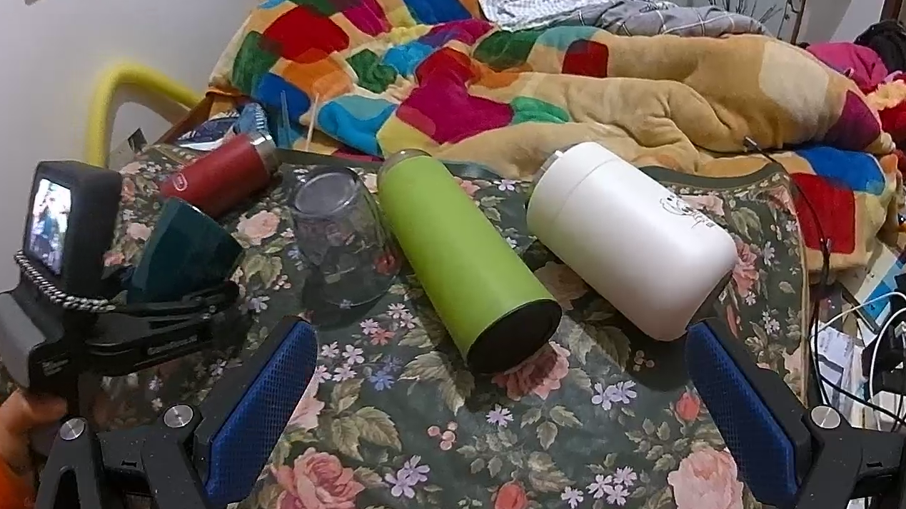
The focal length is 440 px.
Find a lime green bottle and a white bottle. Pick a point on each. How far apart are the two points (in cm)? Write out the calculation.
Lime green bottle: at (500, 315), depth ≈ 22.9 cm
White bottle: at (647, 250), depth ≈ 24.4 cm
Difference across the image ≈ 9.0 cm
Depth difference = 24.4 - 22.9 = 1.5 cm
Distance = √(difference across the image² + depth difference²) = √(9.0² + 1.5²) = 9.1 cm
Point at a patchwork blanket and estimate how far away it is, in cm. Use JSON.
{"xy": [373, 63], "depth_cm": 79.7}
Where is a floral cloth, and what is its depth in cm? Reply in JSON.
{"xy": [564, 502], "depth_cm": 20.4}
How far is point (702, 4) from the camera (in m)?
1.831
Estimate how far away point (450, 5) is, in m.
0.977
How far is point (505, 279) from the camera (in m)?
0.247
